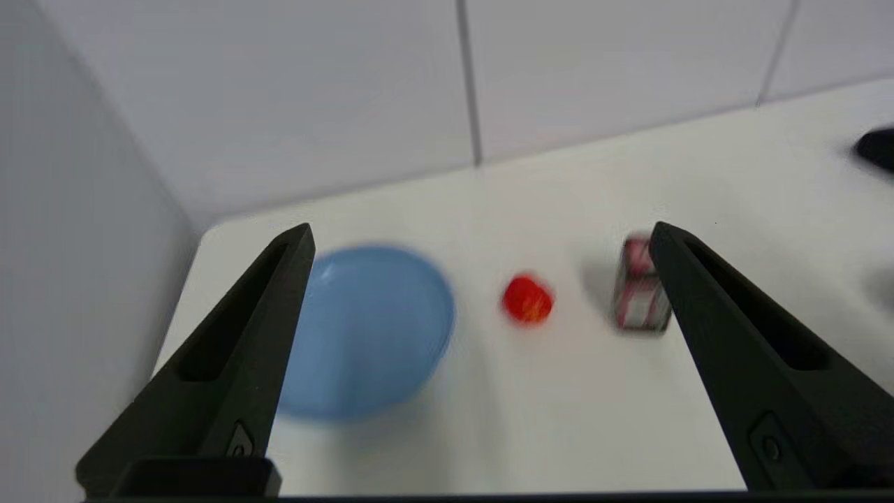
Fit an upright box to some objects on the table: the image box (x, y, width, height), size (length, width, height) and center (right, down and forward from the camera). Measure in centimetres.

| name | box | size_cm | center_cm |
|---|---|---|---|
| red ball | [503, 275, 50, 50] | [4.1, 2.8, 3.7] | [7.1, 4.7, 40.2] |

